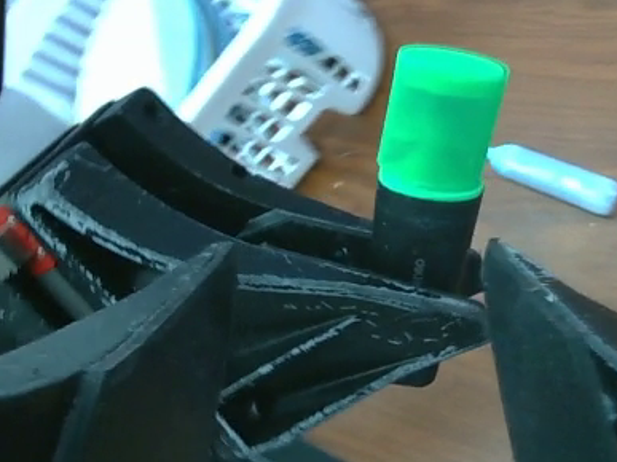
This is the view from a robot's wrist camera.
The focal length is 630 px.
Question: A crop window starts centred on the image; to move it farther from the green cap @ [448, 91], should it slide left or right?
Answer: Left.

Question: The green cap @ [448, 91] would vanish from the frame earliest under a pan in which direction, left or right?
Answer: Left.

